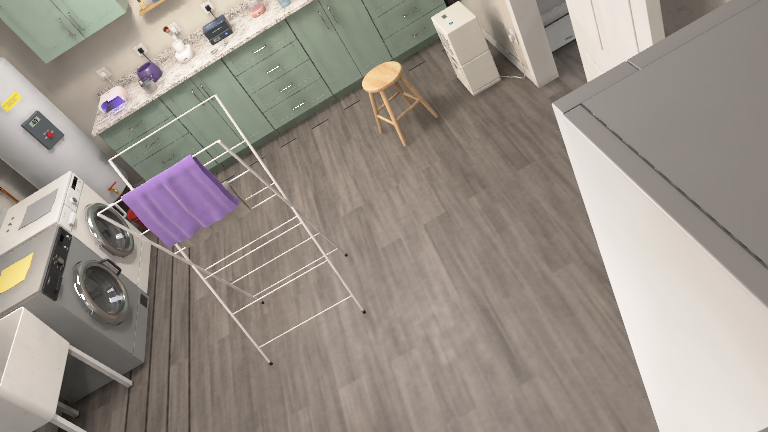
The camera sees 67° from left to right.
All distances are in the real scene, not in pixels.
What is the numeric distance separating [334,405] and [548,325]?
3.625ft

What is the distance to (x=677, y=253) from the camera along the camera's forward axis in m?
0.33

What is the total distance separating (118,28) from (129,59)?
0.833 ft

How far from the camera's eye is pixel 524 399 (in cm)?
245.3

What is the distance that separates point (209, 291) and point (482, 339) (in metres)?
2.02

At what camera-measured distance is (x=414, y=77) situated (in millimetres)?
4525

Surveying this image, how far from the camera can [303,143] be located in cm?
462.4

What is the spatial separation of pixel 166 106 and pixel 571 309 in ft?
10.96

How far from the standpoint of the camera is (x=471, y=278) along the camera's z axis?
299.6cm

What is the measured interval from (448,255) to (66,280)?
7.366 ft

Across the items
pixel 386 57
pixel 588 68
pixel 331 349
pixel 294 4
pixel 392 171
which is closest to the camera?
pixel 588 68

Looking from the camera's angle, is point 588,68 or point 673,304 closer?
point 673,304

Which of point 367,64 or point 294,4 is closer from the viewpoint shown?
point 294,4

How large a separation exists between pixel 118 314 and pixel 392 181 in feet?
6.30

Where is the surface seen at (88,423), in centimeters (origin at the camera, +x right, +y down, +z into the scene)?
(-182.4, 128.1, 358.9)

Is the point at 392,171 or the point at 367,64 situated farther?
the point at 367,64

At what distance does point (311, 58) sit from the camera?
4.50 m

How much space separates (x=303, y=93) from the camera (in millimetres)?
4655

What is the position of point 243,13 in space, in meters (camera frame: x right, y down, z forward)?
(-1.119, -1.612, 4.630)

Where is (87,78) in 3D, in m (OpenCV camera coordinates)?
(-2.378, -1.103, 4.665)

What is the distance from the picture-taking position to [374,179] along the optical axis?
153.76 inches

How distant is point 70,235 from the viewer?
3684mm

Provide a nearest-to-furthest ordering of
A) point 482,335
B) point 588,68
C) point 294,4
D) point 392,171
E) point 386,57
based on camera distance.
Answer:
point 588,68, point 482,335, point 392,171, point 294,4, point 386,57
